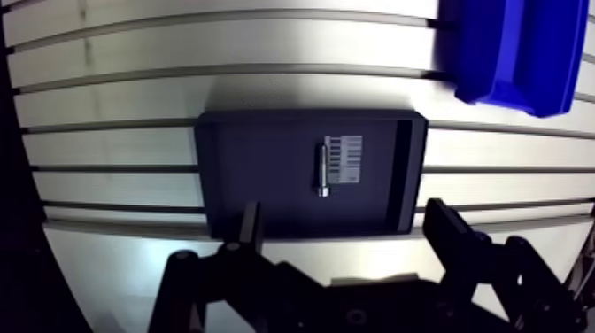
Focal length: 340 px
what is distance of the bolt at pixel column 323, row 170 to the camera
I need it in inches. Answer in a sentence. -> The distance from the camera to the bolt at pixel column 323, row 170 is 12.7 in.
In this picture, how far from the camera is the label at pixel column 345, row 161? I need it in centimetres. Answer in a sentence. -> From the lens, the label at pixel column 345, row 161 is about 32.8 cm away.
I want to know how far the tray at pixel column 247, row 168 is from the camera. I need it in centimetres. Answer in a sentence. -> Seen from the camera, the tray at pixel column 247, row 168 lies at a depth of 33.3 cm.
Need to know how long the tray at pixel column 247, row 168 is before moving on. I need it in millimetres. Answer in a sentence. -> In the real world, the longest dimension of the tray at pixel column 247, row 168 is about 209 mm.
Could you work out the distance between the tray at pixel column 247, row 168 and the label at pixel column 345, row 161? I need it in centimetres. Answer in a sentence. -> The label at pixel column 345, row 161 lies at a distance from the tray at pixel column 247, row 168 of about 9.6 cm.
